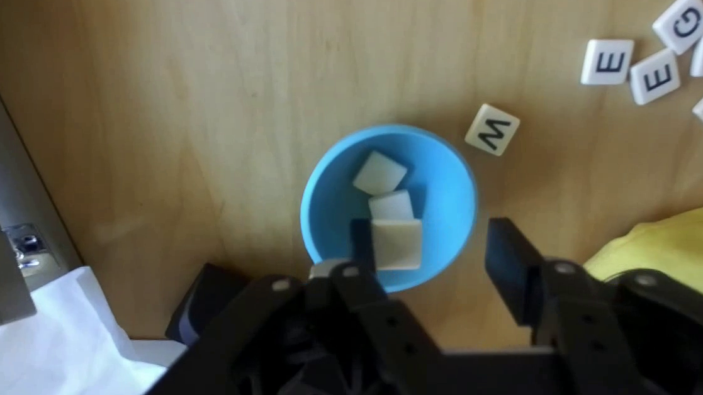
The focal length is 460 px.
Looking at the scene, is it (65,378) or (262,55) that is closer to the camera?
(262,55)

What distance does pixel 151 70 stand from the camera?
0.612ft

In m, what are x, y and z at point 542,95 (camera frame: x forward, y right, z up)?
(0.201, 0.083, 0.044)

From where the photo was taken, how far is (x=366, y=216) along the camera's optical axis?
212 millimetres

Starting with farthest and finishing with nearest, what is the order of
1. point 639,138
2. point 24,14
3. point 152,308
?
point 152,308, point 639,138, point 24,14

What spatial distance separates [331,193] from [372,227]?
2.6cm

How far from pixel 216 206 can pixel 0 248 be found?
0.269 feet

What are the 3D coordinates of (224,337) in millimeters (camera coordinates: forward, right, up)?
(99, -27, -30)

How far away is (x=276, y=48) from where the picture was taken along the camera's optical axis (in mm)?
186

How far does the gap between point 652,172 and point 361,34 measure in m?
0.152

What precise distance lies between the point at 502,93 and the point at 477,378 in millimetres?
144

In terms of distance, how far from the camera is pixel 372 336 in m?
0.091

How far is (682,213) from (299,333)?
209 mm

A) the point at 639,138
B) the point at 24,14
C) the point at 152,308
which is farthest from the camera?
the point at 152,308

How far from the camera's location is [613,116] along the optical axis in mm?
206

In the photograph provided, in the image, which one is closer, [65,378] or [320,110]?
[320,110]

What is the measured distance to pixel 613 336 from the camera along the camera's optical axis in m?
0.092

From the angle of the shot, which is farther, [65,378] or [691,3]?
[65,378]

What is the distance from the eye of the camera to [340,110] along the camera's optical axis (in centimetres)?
19.8

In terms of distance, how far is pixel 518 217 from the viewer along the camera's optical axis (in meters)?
0.224

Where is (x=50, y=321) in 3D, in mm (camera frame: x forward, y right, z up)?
(220, -143, -59)

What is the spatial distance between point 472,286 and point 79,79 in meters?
0.203

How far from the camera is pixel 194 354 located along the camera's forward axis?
93mm
